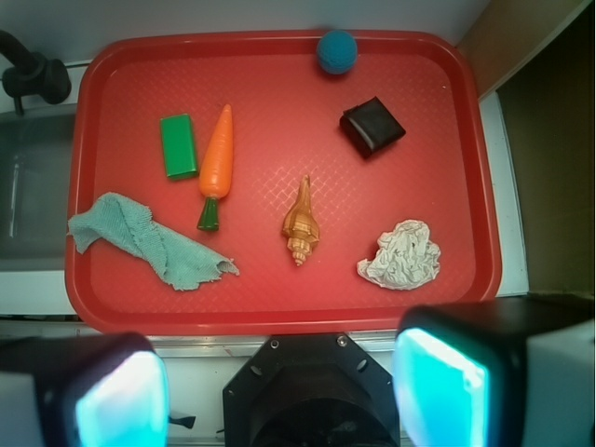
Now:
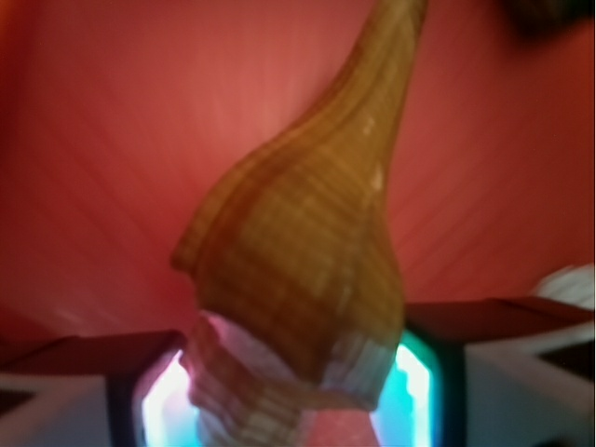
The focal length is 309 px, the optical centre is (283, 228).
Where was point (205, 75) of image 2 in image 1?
[279, 173]
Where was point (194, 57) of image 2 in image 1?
[276, 169]
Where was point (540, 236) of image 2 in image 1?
[392, 208]
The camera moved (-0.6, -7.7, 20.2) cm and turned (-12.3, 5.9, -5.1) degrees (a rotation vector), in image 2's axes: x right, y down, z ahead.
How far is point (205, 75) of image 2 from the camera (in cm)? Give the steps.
In image 1: (279, 173)
Lens distortion: small
Without the rotation = (279, 173) rotated by (12.3, -5.9, 5.1) degrees = (254, 99)
Shift in x = 254 - 205 = 49 px
Pixels from centre = 254 - 283 = -29 px
Depth = (focal length * move right - pixels from centre * move ahead) / shift = (309 * (-0.6) - (-29) * 20.2) / 49 = (-185.4 - (-585.8)) / 49 = 400.4 / 49 = 8.2 cm
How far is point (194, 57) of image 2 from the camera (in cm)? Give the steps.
In image 1: (276, 169)
Lens distortion: small
Without the rotation = (276, 169) rotated by (12.3, -5.9, 5.1) degrees = (251, 94)
Shift in x = 251 - 194 = 57 px
Pixels from centre = 251 - 283 = -32 px
Depth = (focal length * move right - pixels from centre * move ahead) / shift = (309 * (-0.6) - (-32) * 20.2) / 57 = (-185.4 - (-646.4)) / 57 = 461 / 57 = 8.1 cm
